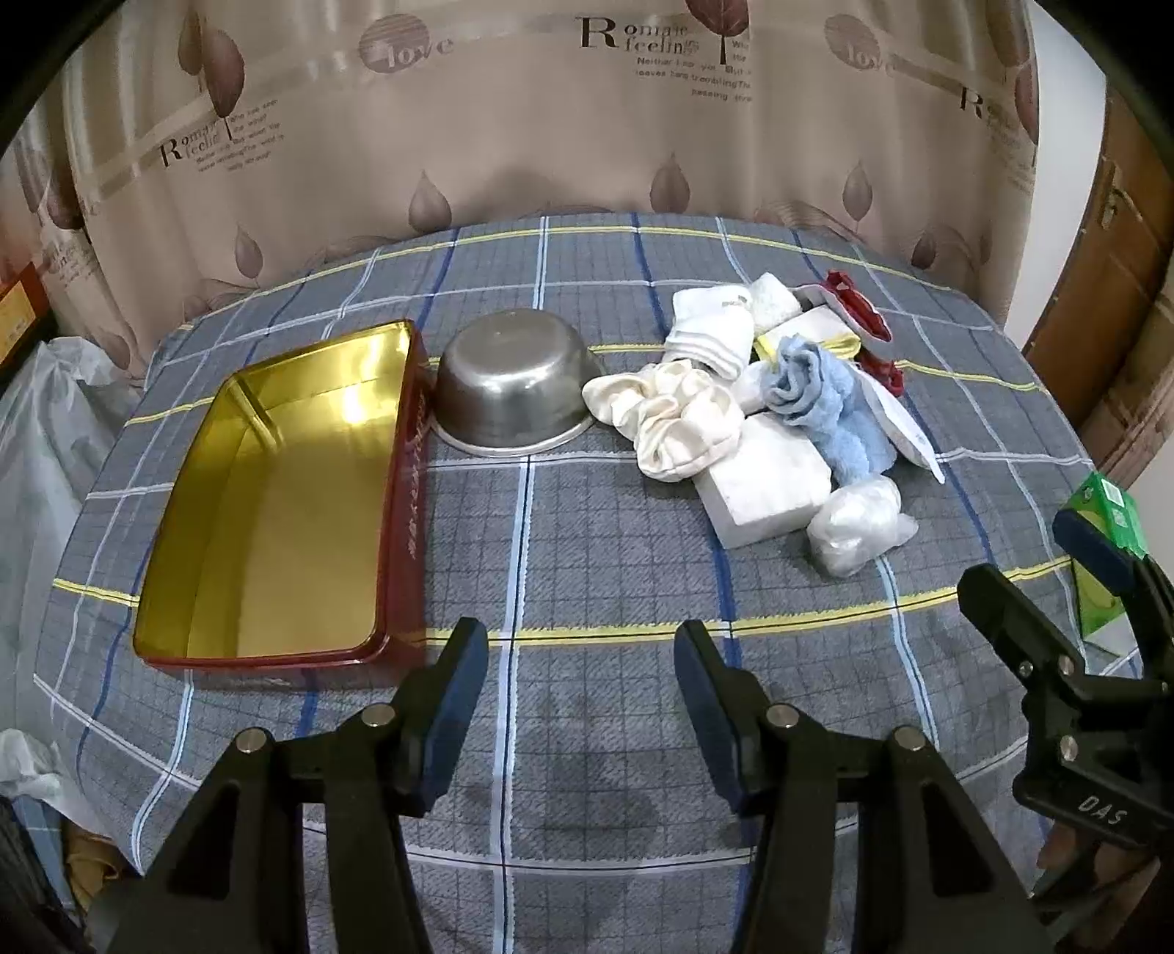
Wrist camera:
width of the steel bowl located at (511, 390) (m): 0.093
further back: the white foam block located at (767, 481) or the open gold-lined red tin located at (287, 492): open gold-lined red tin
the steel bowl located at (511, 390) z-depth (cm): 25.7
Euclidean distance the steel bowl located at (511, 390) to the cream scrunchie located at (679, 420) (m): 0.100
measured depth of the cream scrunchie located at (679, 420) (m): 0.228
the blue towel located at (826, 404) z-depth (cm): 21.8
